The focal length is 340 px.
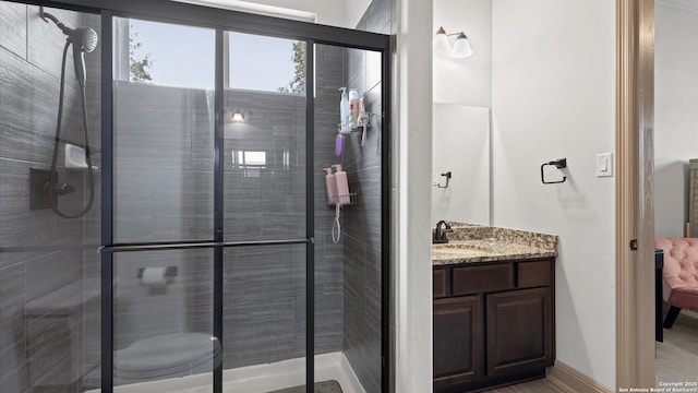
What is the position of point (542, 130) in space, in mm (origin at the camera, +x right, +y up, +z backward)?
(1331, 454, -2318)

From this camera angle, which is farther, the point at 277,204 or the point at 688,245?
the point at 688,245

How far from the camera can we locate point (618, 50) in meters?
1.77

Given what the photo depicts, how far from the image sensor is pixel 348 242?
7.48 ft

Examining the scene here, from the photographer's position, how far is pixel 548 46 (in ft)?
7.47

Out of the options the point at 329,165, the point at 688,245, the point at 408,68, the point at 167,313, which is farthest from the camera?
the point at 688,245

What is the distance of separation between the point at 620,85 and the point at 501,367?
171 centimetres

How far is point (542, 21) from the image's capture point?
7.61ft

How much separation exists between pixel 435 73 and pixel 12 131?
2520mm

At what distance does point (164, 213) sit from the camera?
6.05 ft

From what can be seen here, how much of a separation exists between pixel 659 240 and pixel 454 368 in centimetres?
238

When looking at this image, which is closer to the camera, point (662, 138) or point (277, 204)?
point (277, 204)

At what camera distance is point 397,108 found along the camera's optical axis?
160 cm

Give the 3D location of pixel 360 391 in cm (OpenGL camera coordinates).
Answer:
(7, -115, -200)

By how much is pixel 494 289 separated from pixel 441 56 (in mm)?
1753

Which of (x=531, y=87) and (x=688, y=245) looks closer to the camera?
(x=531, y=87)

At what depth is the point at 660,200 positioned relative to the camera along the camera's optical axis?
3299 mm

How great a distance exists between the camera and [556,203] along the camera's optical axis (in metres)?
2.21

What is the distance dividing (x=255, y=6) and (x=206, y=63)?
0.92 meters

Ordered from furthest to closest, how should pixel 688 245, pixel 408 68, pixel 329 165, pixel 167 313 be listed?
1. pixel 688 245
2. pixel 329 165
3. pixel 167 313
4. pixel 408 68

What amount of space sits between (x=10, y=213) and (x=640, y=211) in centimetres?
300

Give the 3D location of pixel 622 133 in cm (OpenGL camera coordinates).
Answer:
(142, 33, -176)

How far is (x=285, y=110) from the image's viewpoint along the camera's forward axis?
6.73ft
